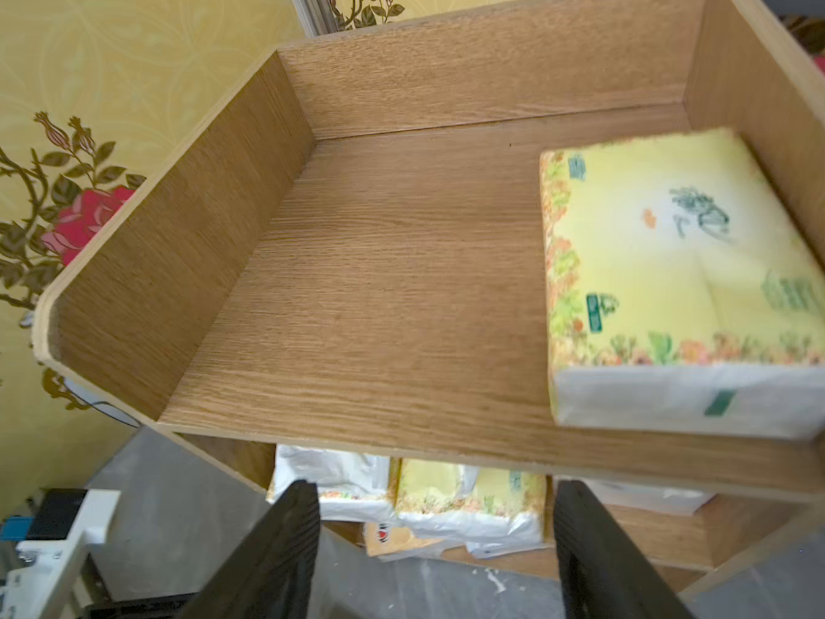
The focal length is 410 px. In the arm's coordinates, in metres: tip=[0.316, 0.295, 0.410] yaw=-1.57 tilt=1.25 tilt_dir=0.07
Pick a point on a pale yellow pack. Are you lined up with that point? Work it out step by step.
Pale yellow pack: pixel (688, 265)
Spot straight below the gripper: (477, 577)
Offset right in the image ≈ 0.091 m
Offset up in the image ≈ 0.077 m
Image right, in the arm's axes = (cos(yaw), sin(yaw)) = (cos(-1.57), sin(-1.57)) = (0.001, -1.000)
Image up, in the arm's axes = (-sin(yaw), cos(yaw)) = (1.000, 0.001)
Move = offset right × image right + offset up × image up = 0.091 × (0.001, -1.000) + 0.077 × (1.000, 0.001) = (0.077, -0.091) m
Target = tip + move = (0.316, 0.295) + (0.077, -0.091) = (0.393, 0.204) m
Distance to move = √(0.077² + (-0.091)²) = 0.119 m
Lined up (within 0.02 m)? 0.119 ≥ 0.02, so no
